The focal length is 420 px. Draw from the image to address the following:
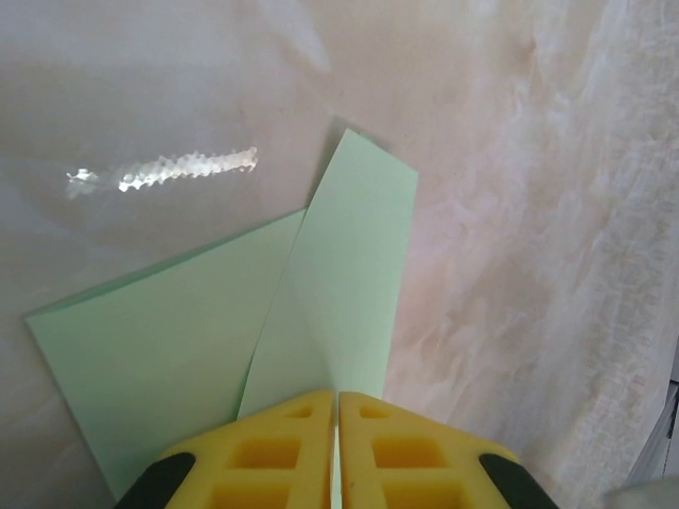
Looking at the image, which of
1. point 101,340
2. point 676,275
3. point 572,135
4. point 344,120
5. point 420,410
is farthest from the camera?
point 676,275

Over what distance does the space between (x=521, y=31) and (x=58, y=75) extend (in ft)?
0.394

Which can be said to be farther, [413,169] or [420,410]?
[420,410]

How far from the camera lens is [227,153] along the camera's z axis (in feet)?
0.221

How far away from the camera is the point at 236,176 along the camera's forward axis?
6.9 cm

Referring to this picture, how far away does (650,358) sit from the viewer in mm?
355

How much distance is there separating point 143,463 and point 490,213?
0.360ft

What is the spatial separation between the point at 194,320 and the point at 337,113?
4.7cm

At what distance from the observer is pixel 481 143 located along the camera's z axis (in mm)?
117

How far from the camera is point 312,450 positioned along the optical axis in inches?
2.55

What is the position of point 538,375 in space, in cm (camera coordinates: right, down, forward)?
(9.0, 5.1, 18.1)

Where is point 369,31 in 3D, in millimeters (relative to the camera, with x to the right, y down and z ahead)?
(7, -45, 82)

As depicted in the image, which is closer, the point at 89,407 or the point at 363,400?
the point at 89,407

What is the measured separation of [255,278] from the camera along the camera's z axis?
7.6cm

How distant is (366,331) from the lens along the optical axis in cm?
9.8

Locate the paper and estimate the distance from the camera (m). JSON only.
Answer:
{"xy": [212, 350], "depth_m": 0.072}

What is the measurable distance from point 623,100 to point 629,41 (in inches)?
0.94

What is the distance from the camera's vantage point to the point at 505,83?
11.9 centimetres
